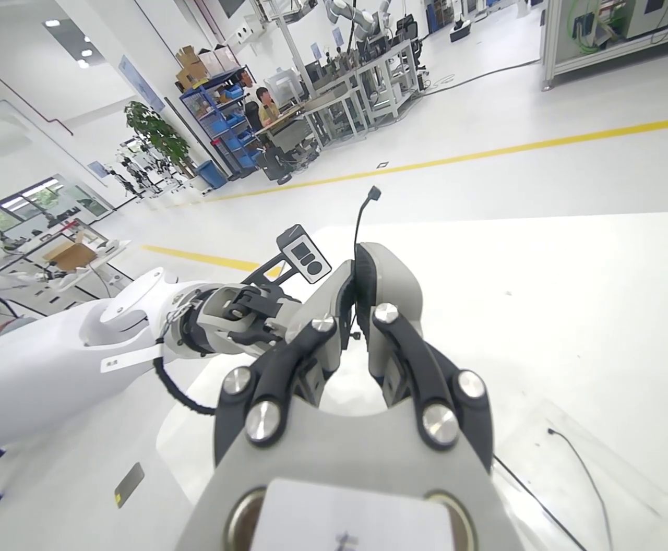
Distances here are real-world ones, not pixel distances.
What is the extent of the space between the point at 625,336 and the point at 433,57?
6.367 metres

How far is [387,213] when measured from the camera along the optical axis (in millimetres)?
1911

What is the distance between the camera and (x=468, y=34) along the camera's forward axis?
474.1 centimetres

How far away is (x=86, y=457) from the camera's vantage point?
1358 millimetres

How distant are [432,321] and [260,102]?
5.170 metres

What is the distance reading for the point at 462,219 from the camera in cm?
152.2

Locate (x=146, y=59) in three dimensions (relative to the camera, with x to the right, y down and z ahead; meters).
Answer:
(-3.389, -3.250, 3.795)

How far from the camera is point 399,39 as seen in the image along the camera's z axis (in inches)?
138.54

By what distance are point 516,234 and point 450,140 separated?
7.899 feet

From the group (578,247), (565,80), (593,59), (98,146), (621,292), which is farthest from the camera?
(98,146)

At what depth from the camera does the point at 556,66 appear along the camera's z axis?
2201mm

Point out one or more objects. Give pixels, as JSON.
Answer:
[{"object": "clear tray", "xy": [565, 464]}, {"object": "black zip tie", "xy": [358, 224]}]

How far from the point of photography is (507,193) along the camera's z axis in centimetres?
153.3

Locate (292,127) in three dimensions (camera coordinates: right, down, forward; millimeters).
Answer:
(-1029, -2176, 3868)

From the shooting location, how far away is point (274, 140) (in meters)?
3.763

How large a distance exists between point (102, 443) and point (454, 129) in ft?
12.617

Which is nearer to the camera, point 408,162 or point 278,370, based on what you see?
point 278,370
